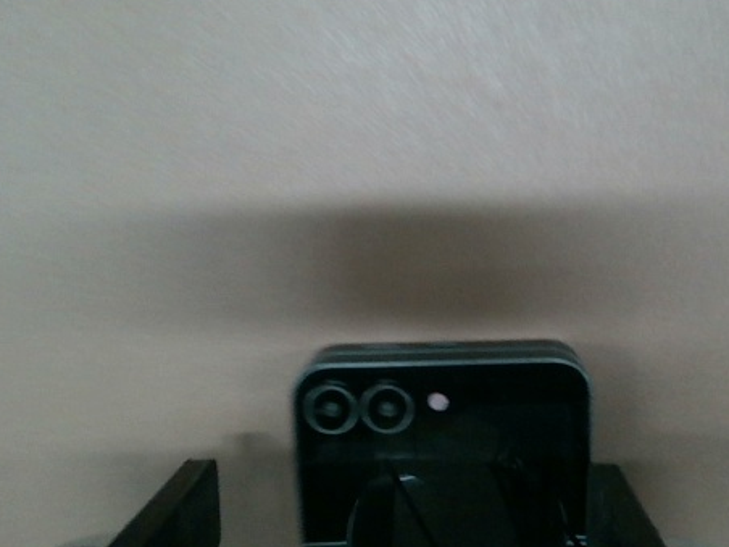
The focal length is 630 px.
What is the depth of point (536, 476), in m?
0.137
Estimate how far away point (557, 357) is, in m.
0.134
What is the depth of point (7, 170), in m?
0.150
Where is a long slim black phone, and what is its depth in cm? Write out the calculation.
Location: (444, 452)
Edges: (299, 480), (586, 480)
Size in pixels = 586 - 299 = 287 px
Physical size ≈ 6.3 cm
Distance from the camera = focal length · physical size / size in pixels = 630 · 6.3 / 287 = 13.8 cm
